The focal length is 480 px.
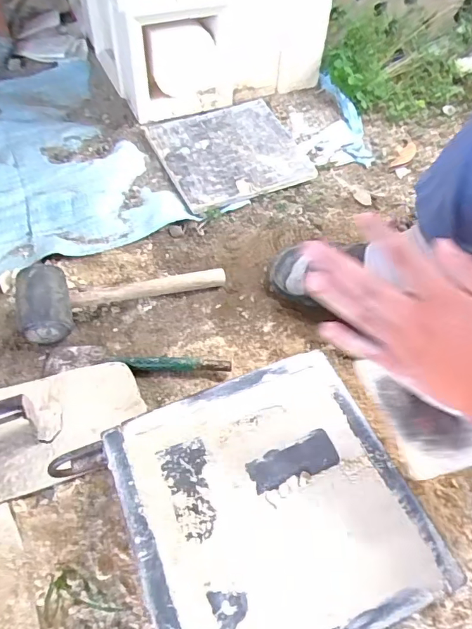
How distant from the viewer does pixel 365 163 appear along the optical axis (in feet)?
3.06

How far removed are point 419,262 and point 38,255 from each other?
58.0 centimetres

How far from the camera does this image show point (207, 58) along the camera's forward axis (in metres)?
0.91

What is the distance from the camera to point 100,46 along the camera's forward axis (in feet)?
3.30

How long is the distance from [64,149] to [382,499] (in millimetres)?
788

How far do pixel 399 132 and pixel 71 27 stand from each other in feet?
2.51

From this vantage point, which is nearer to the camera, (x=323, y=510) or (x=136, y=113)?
(x=323, y=510)

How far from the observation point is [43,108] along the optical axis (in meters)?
0.96

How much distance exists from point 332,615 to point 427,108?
3.441 ft

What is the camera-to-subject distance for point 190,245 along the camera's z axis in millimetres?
784

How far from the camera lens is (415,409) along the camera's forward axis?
0.40 m

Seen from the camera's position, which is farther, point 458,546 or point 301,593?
point 458,546

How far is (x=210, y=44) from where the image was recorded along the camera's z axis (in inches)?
34.44

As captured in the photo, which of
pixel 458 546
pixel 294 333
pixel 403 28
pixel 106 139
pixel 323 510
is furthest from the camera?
pixel 403 28

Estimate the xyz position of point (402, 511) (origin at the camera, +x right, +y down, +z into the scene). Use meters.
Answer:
(0.144, 0.171, 0.419)

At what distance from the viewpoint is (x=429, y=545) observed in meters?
0.40

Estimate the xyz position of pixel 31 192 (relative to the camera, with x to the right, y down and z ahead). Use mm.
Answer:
(-350, -209, 826)

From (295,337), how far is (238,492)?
29.8 cm

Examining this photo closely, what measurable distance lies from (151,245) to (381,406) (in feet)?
1.62

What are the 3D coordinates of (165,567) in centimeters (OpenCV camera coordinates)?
(-5.6, 20.3, 38.9)

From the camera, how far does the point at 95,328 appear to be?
0.69 m

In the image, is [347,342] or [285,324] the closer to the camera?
[347,342]

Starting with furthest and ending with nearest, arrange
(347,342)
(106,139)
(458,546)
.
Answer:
(106,139)
(458,546)
(347,342)
